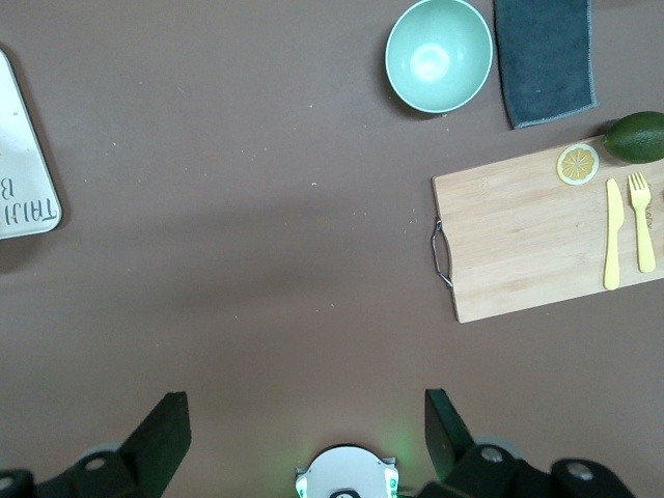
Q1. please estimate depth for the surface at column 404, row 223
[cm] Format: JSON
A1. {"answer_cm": 60.4}

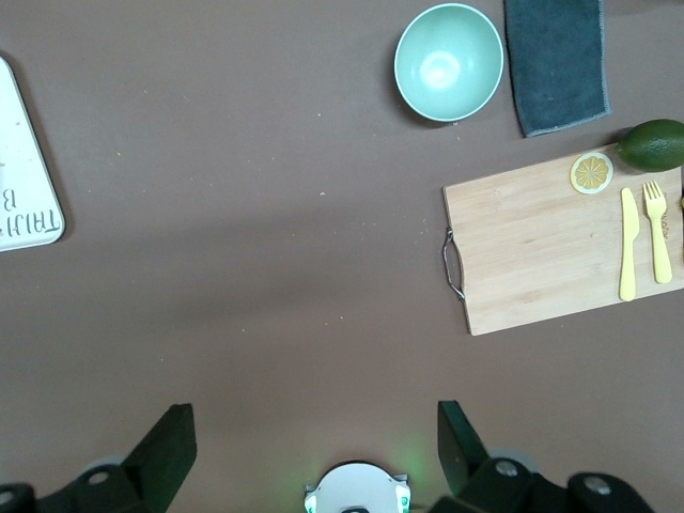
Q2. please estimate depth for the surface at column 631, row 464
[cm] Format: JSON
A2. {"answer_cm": 72.0}

